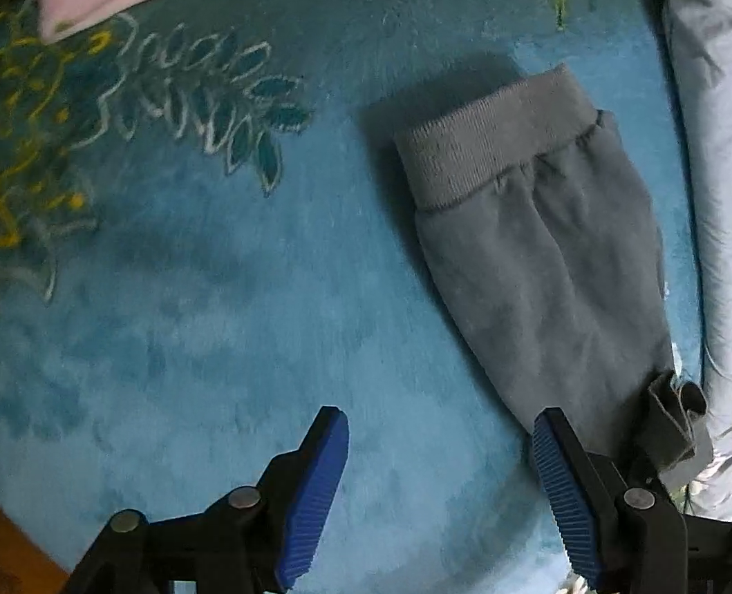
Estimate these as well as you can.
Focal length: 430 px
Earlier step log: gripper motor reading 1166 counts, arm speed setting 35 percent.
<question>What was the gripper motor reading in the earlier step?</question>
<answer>1166 counts</answer>
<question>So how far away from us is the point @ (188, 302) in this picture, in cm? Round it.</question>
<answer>20</answer>
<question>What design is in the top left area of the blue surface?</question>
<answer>Pale leaf outlines and yellow floral swirls</answer>
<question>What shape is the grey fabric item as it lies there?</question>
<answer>It is a long, roughly tapered shape that narrows away from its wide band.</answer>
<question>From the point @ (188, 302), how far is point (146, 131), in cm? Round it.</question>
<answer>8</answer>
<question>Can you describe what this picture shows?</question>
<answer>A grey fabric garment with a ribbed band lies on a blue surface with leafy and yellow designs, with two black and blue gripper fingers at the bottom of the view.</answer>
